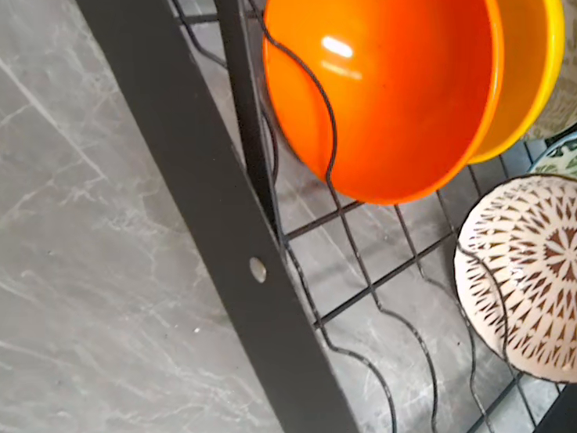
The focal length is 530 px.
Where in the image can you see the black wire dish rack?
(198, 201)

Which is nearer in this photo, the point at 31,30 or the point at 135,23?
the point at 135,23

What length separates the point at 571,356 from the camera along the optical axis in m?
0.265

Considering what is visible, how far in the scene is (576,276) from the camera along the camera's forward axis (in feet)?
0.888

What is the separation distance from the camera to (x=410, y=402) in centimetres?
27.1

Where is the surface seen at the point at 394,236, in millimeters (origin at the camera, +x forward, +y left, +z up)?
(296, -62, -11)

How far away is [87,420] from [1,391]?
0.086 feet

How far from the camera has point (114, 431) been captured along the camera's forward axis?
0.206m

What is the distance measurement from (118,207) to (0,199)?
0.036 m

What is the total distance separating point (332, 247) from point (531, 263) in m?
0.122

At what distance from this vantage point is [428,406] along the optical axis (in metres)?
0.276

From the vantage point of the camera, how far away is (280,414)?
204 mm

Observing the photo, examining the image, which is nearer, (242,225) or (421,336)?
(242,225)

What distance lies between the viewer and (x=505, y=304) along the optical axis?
11.59 inches

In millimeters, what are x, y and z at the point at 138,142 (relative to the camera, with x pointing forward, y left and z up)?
(240, 55, 26)

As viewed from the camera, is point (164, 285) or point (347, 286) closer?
point (164, 285)

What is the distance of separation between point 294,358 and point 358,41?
0.141 metres

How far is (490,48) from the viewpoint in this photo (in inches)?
7.55
